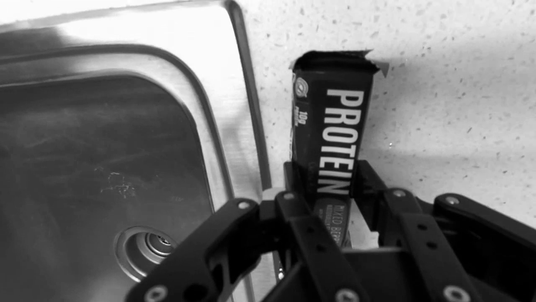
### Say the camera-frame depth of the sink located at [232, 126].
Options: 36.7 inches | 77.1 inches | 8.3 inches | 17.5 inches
8.3 inches

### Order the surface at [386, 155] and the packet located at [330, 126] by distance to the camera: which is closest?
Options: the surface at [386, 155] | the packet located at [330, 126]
the packet located at [330, 126]

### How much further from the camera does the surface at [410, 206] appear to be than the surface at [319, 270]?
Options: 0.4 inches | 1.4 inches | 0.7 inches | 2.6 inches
1.4 inches

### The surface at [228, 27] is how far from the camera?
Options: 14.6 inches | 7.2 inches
7.2 inches

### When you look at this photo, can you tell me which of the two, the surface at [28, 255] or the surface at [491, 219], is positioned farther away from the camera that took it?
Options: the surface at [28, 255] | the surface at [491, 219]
the surface at [28, 255]

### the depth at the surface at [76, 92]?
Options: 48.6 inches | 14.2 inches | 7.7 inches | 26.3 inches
14.2 inches

